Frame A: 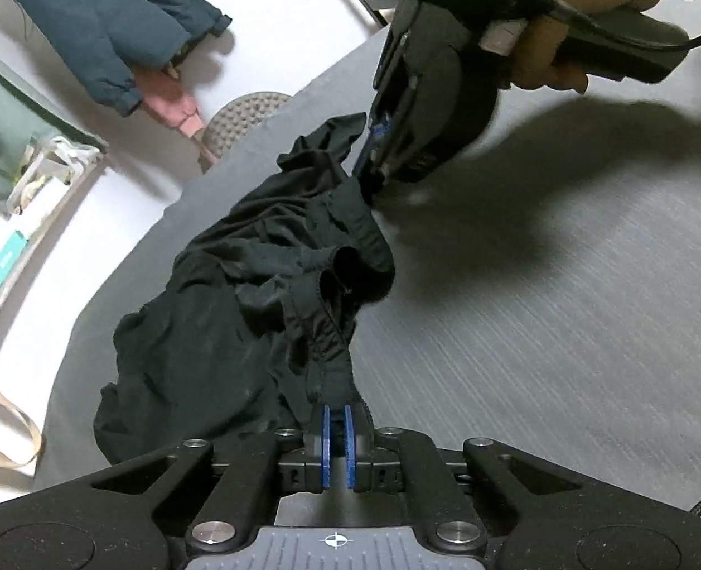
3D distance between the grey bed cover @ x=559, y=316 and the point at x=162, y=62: 47 in.
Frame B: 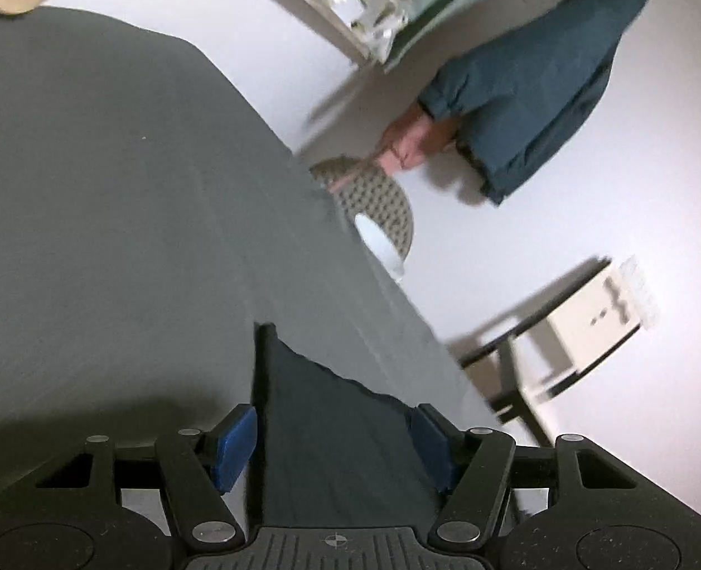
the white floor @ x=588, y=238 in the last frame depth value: 55 in.
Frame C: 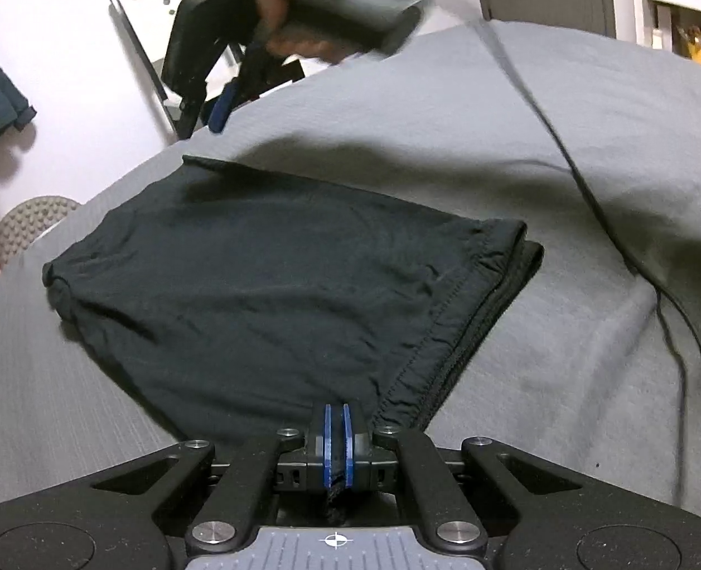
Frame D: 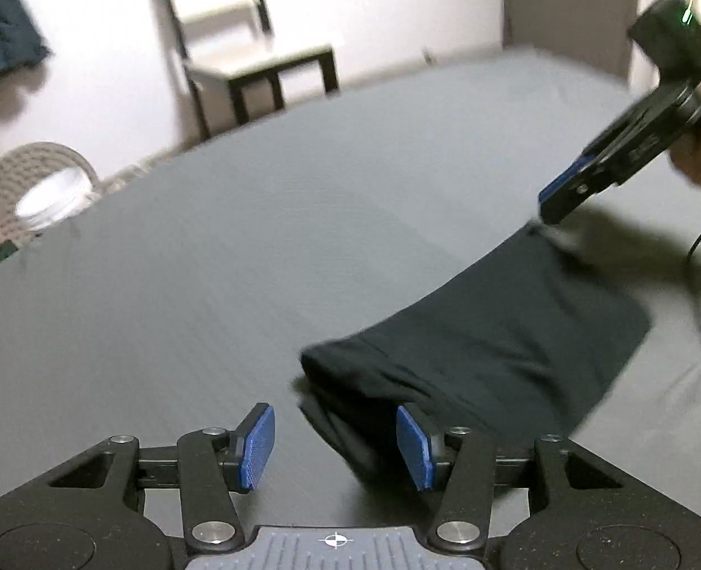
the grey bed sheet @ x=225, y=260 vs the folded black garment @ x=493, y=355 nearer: The folded black garment.
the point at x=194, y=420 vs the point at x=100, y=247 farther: The point at x=100, y=247.
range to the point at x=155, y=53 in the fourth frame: 48 in.
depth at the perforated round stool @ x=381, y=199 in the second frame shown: 58 in.
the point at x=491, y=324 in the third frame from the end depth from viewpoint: 63 in.
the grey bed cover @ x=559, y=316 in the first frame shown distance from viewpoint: 6 in.
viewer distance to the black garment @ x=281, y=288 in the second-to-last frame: 9 in.
